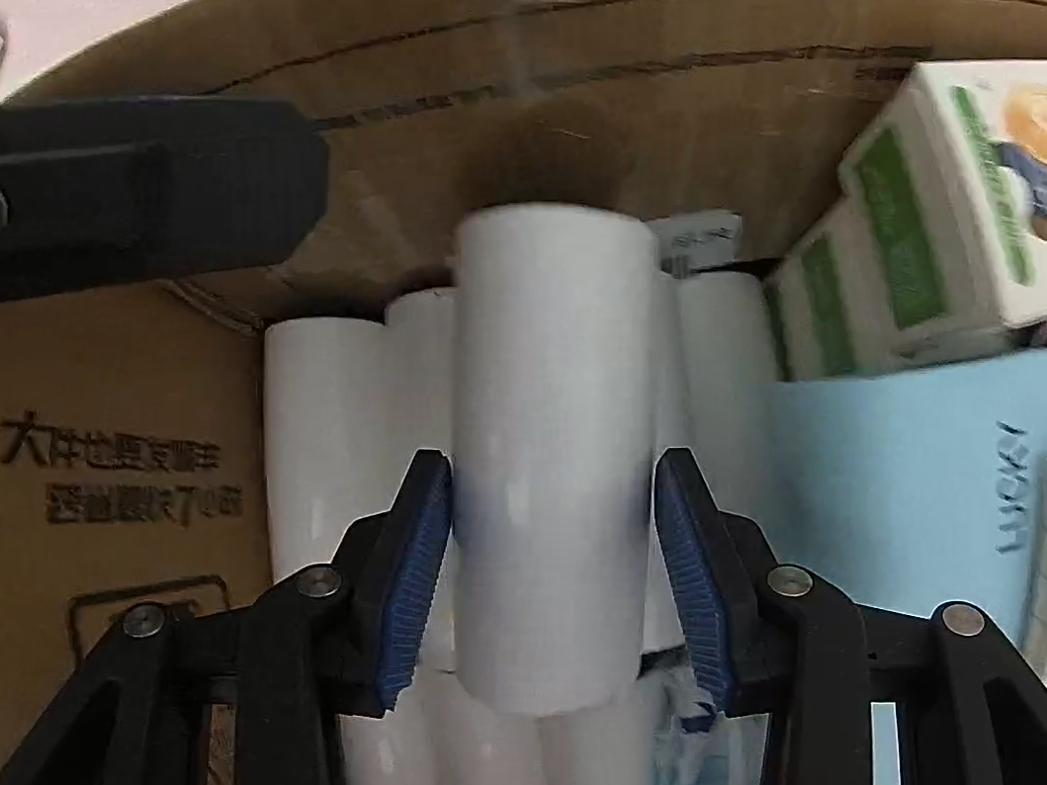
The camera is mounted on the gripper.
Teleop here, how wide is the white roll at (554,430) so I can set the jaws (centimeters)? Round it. 4
